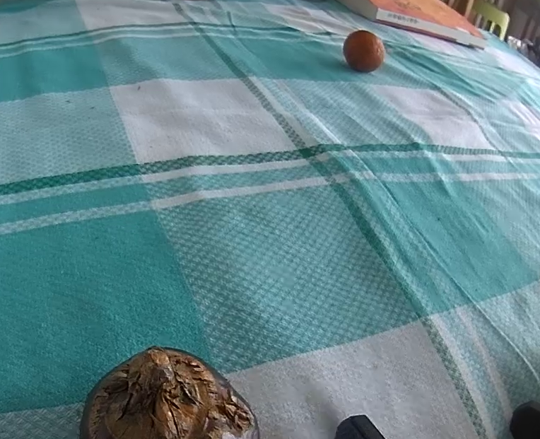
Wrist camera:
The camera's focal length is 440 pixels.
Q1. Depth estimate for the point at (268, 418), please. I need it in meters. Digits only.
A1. 0.114

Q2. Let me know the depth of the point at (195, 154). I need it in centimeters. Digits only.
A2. 19.2

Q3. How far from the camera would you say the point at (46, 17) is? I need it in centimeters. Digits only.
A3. 30.3

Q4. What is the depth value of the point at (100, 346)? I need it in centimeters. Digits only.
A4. 11.6

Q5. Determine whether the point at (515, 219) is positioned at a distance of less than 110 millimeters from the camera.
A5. No.

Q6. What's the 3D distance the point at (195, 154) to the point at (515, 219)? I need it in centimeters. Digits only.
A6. 18.6

